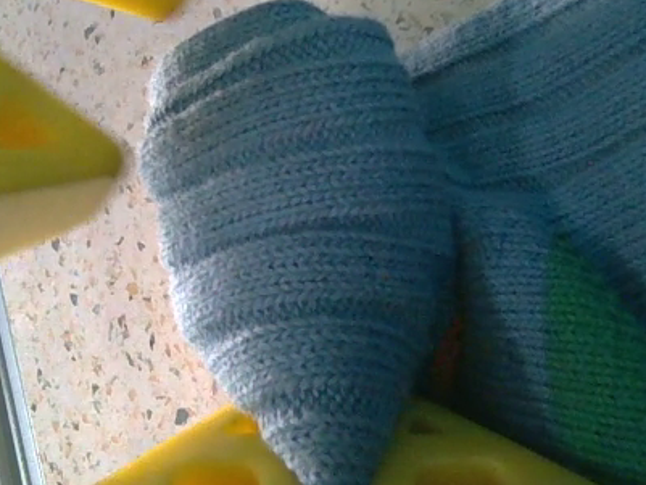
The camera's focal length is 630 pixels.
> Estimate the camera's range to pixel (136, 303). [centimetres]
15.5 cm
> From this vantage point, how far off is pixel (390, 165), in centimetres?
7.6 cm
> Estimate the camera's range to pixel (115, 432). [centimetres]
16.1 cm
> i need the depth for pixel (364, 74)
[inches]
3.0 in
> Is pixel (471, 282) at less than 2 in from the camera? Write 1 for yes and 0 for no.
0
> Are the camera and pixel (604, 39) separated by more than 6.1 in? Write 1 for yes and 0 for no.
0
